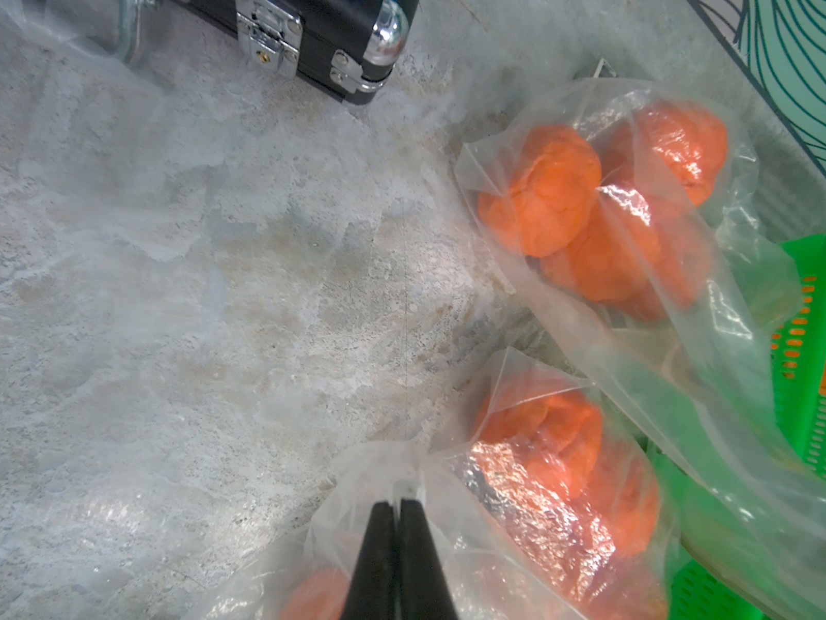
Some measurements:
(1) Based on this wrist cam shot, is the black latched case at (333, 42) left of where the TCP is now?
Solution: Yes
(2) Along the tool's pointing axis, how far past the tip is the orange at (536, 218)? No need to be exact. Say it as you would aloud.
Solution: Twelve centimetres
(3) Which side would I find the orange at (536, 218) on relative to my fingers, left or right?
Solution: Right
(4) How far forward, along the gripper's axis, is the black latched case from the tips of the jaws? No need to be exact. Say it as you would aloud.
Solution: Twelve centimetres
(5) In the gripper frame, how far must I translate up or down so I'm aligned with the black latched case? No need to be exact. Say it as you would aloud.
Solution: Twelve centimetres up
